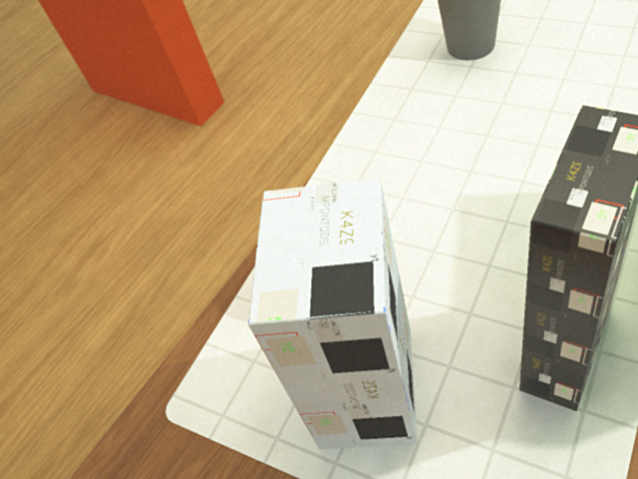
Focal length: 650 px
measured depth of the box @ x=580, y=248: 12 inches
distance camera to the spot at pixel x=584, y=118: 14 inches
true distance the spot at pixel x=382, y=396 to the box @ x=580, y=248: 6 inches
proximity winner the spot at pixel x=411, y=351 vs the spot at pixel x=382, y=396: The spot at pixel x=382, y=396
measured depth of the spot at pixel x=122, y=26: 64 inches
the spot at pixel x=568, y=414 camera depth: 17 inches
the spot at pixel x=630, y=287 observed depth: 19 inches
